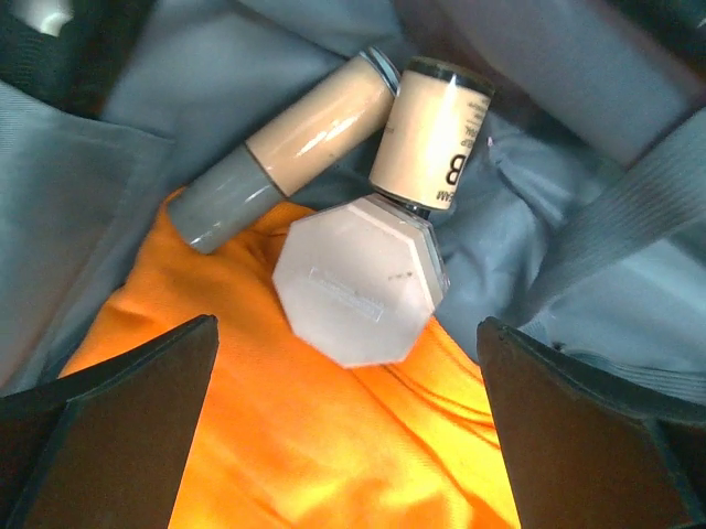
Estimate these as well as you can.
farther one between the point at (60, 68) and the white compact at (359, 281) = the white compact at (359, 281)
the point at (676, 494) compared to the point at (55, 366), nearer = the point at (676, 494)
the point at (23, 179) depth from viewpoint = 0.133 m
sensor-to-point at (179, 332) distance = 0.124 m
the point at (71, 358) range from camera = 0.215 m
